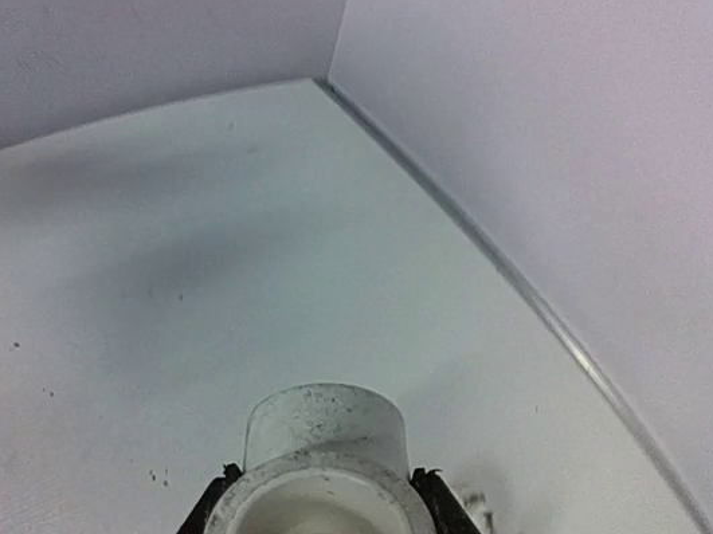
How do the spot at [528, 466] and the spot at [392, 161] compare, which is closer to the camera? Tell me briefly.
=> The spot at [528, 466].
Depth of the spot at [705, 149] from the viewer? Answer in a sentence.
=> The spot at [705, 149] sits about 37 cm away.
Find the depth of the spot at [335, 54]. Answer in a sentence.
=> I'd estimate 78 cm.
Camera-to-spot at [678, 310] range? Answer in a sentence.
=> The depth is 44 cm.
